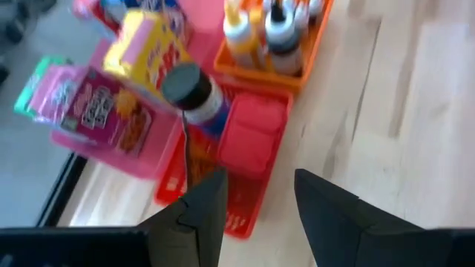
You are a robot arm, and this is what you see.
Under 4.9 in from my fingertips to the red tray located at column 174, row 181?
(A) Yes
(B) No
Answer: B
